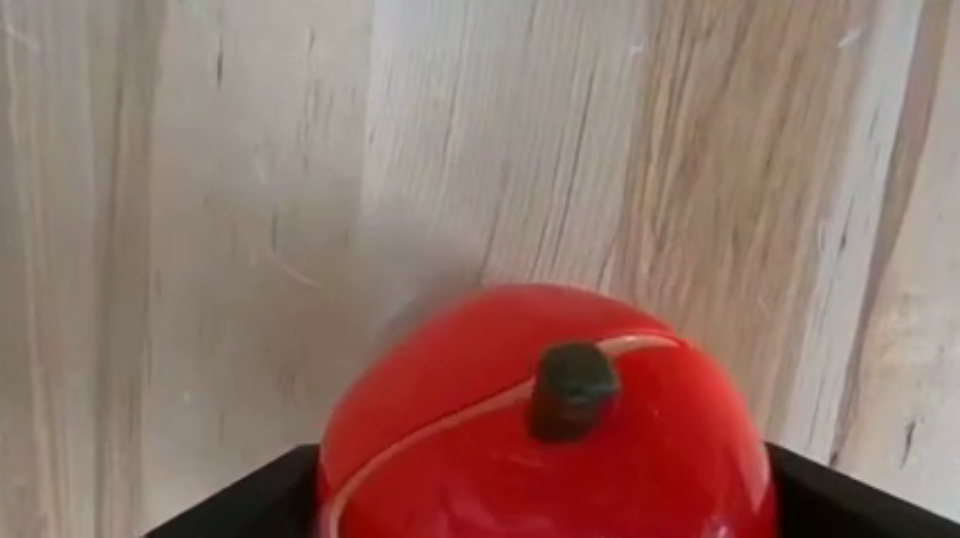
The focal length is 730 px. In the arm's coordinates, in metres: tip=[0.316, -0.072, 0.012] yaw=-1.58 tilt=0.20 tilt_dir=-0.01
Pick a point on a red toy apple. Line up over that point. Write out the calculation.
Red toy apple: pixel (543, 494)
Spot straight below the gripper: (542, 474)
Offset right in the image ≈ -0.003 m
Offset up in the image ≈ 0.006 m, ignoring height (the point only appears below the landing spot because of the viewpoint)
Image right, in the arm's axes = (cos(yaw), sin(yaw)) = (cos(-1.58), sin(-1.58)) = (-0.009, -1.000)
Image up, in the arm's axes = (-sin(yaw), cos(yaw)) = (1.000, -0.009)
Move = offset right * image right + offset up * image up = -0.003 * (-0.009, -1.000) + 0.006 * (1.000, -0.009) = (0.006, 0.003) m
New position = tip + move = (0.316, -0.072) + (0.006, 0.003) = (0.322, -0.069) m
Distance to move = sqrt(0.006^2 + 0.003^2) = 0.007 m
Lined up before the move (within 0.02 m)? 0.007 < 0.02, so yes
